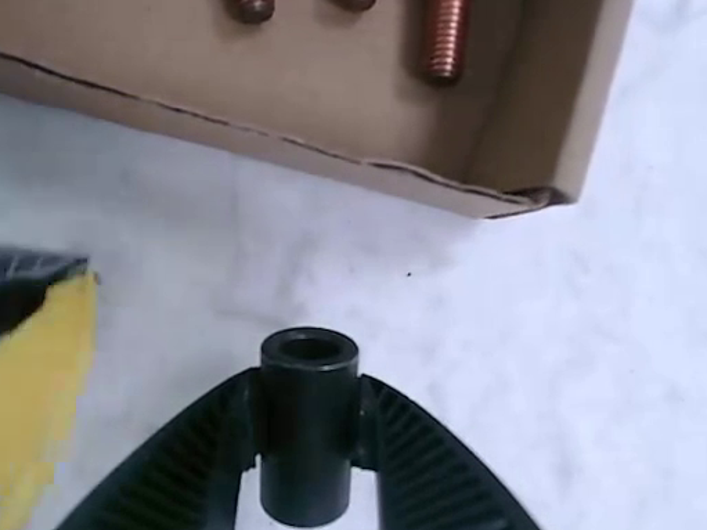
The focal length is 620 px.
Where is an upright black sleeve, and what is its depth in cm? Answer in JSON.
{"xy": [309, 439], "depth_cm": 12.4}
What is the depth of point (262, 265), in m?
0.152
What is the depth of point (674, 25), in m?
0.155
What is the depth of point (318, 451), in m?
0.125
